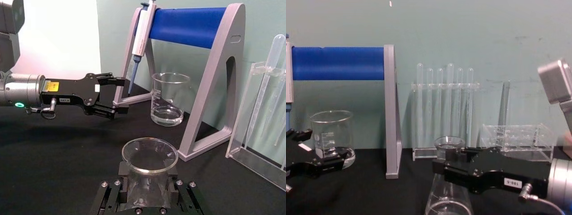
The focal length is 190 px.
the depth at the spot at pixel [56, 206]? Answer in metres.
0.262 metres

please estimate depth for the spot at pixel [249, 59]
Answer in metres.
0.382 metres

Find the difference in distance from the camera, the spot at pixel [274, 21] versus the spot at pixel [111, 191]. Answer in metres.
0.204 metres

distance camera the spot at pixel [92, 58]
Answer in metres.
1.019 metres

Camera-to-spot at pixel [20, 67] range? Answer in metres.
0.882 metres

Say the depth of the spot at pixel [5, 185]. Answer in metres.
0.291 metres

